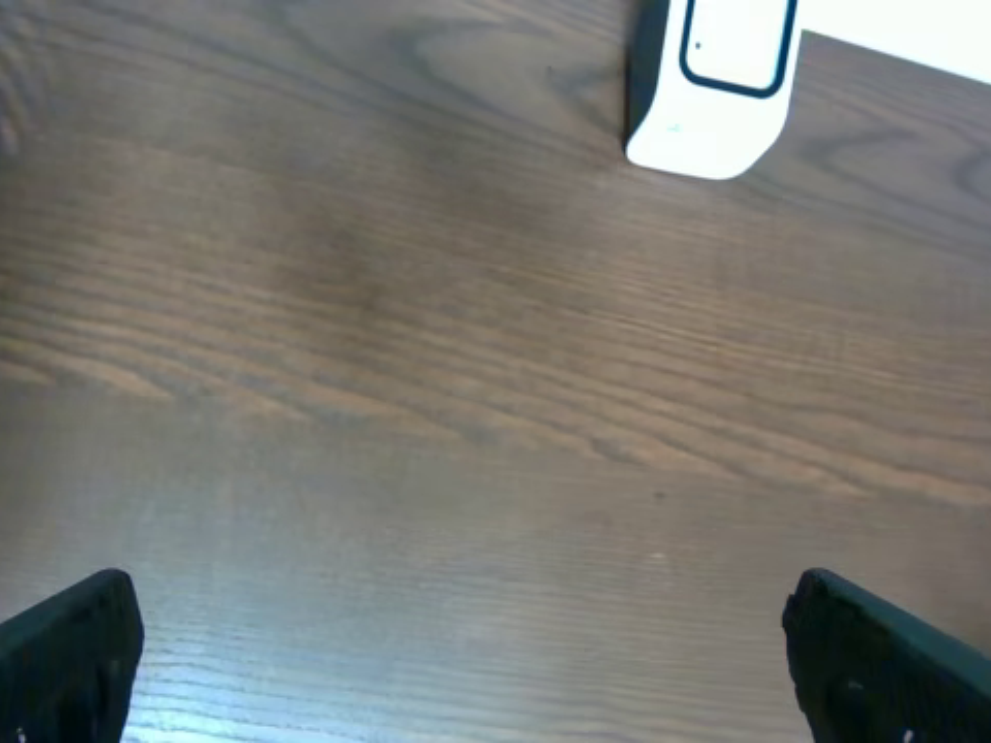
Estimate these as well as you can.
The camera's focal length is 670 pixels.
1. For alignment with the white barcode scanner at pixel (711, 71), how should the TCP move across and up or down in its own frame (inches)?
6.0 in right, 2.3 in up
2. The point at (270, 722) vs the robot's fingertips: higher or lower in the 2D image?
lower
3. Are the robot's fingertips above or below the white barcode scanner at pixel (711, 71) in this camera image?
below
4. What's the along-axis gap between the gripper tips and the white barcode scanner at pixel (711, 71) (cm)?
roughly 37.1 cm
